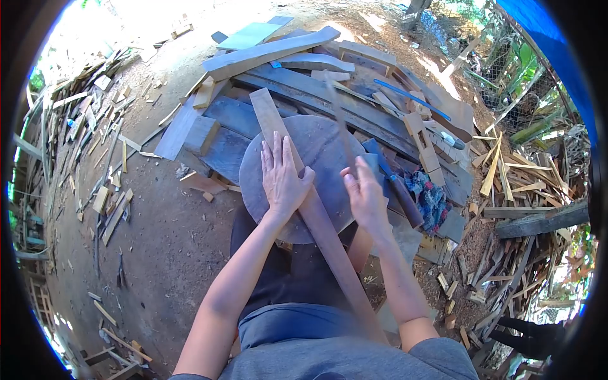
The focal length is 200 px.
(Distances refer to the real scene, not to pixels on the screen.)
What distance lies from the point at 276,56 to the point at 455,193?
0.705 meters

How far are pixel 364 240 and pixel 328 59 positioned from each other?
1.945 feet

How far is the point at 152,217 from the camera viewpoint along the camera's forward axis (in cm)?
103.8

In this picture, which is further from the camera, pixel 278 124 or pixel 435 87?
pixel 435 87

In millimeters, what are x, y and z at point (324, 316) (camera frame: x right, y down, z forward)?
(36, 240, 315)

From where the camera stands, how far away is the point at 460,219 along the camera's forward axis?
0.453 m

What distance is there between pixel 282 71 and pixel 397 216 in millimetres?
530

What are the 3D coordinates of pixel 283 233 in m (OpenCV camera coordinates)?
(-0.047, 0.089, 0.391)

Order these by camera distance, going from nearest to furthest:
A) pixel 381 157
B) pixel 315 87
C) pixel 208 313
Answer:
pixel 208 313, pixel 381 157, pixel 315 87

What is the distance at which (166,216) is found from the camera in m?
1.054

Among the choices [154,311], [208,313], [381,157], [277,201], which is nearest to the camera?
[208,313]

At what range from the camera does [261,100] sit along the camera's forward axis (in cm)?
43.2

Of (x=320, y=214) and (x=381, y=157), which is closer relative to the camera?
(x=320, y=214)

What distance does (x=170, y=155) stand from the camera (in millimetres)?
440

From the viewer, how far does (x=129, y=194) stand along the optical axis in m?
1.005

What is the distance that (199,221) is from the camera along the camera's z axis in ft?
3.490

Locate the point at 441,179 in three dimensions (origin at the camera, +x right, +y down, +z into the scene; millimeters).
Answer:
(380, -31, 447)

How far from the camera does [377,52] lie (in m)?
0.537

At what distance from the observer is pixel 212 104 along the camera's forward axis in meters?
0.483

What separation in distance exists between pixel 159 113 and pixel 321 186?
1.707 metres

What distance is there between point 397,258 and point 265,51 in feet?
2.222

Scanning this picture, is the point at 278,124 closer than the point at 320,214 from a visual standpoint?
No

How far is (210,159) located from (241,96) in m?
0.234
